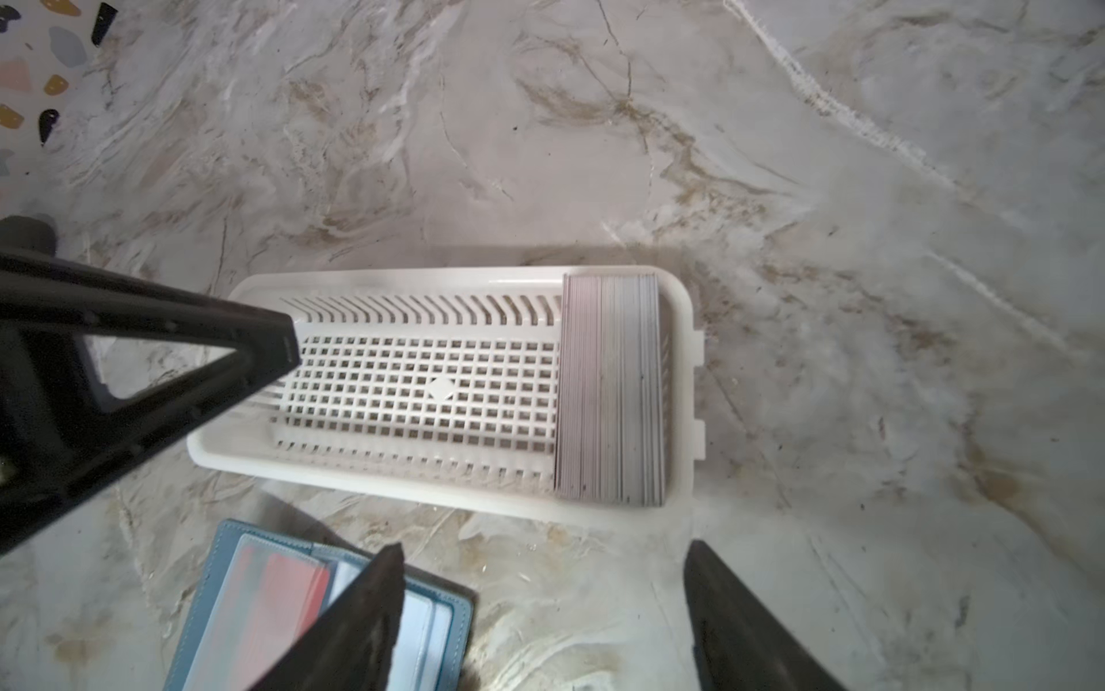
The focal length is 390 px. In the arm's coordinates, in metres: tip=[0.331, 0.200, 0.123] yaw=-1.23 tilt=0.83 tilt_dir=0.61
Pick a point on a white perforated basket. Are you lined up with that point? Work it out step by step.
White perforated basket: at (412, 411)
Going straight down, the gripper lands at: (584, 532)
Offset right in the image ≈ -0.107 m
Offset up in the image ≈ 0.055 m
Image right, in the arm's axes = (cos(yaw), sin(yaw)) = (cos(-1.23), sin(-1.23)) = (0.334, -0.942)
Image up, in the arm's axes = (-sin(yaw), cos(yaw)) = (0.942, 0.334)
Move = offset right * image right + offset up * image up = -0.107 * (0.334, -0.942) + 0.055 * (0.942, 0.334) = (0.016, 0.119) m
Target = tip + move = (0.331, 0.200) + (0.016, 0.119) = (0.347, 0.319) m
Length of the move = sqrt(0.016^2 + 0.119^2) = 0.120 m
Lined up (within 0.02 m)? 0.120 >= 0.02, so no
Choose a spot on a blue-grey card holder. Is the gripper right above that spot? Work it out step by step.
Blue-grey card holder: at (232, 528)
Going straight down, the gripper lands at: (584, 532)
Offset right in the image ≈ -0.206 m
Offset up in the image ≈ -0.006 m
Image right, in the arm's axes = (cos(yaw), sin(yaw)) = (cos(-1.23), sin(-1.23)) = (0.334, -0.942)
Image up, in the arm's axes = (-sin(yaw), cos(yaw)) = (0.942, 0.334)
Move = offset right * image right + offset up * image up = -0.206 * (0.334, -0.942) + (-0.006) * (0.942, 0.334) = (-0.074, 0.192) m
Target = tip + move = (0.331, 0.200) + (-0.074, 0.192) = (0.257, 0.392) m
Length of the move = sqrt((-0.074)^2 + 0.192^2) = 0.206 m
Lined up (within 0.02 m)? 0.206 >= 0.02, so no
